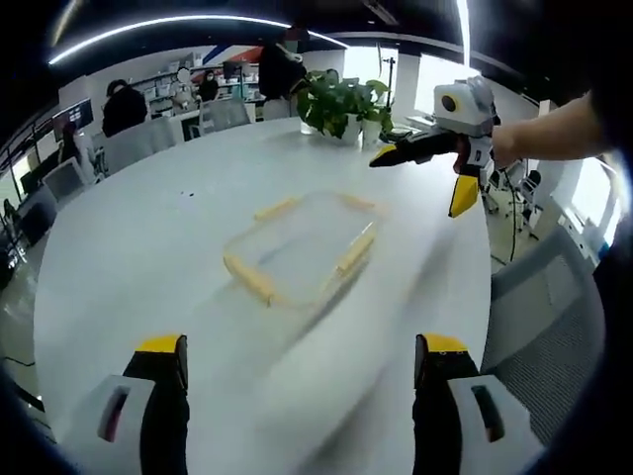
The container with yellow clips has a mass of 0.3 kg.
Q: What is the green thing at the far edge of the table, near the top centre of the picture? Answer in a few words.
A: Leafy potted plants
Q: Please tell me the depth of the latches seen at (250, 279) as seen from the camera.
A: Approximately 16.8 centimeters.
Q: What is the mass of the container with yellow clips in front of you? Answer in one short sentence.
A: The container has a mass of 0.3 kg.
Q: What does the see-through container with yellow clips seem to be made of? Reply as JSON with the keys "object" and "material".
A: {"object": "container", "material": "clear plastic"}
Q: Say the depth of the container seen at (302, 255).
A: Approximately 28.8 centimeters.
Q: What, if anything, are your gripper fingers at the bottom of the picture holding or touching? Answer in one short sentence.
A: Your gripper isn't holding or touching anything.
